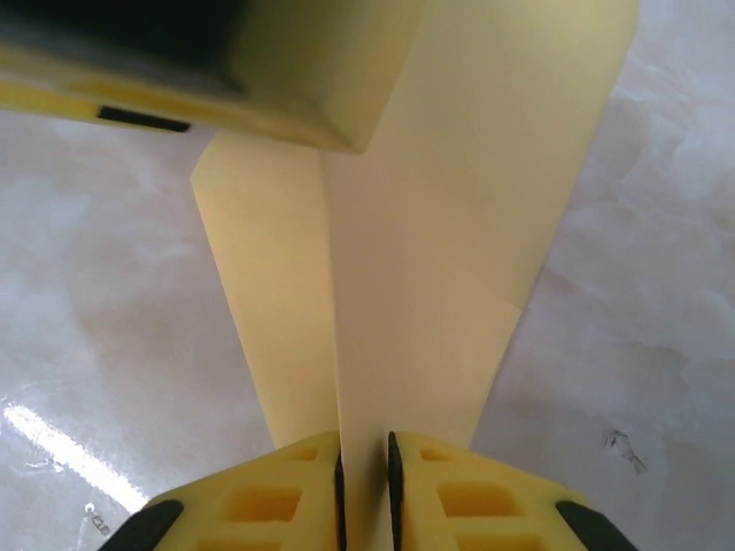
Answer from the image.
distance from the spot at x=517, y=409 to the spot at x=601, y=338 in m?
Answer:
0.031
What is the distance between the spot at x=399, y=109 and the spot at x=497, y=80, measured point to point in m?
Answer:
0.032
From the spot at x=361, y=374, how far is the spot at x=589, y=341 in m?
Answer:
0.063
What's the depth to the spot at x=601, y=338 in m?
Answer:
0.124
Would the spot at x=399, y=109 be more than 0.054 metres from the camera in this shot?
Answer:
Yes.
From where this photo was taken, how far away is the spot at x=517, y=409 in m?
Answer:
0.119
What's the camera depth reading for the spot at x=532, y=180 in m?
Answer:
0.130
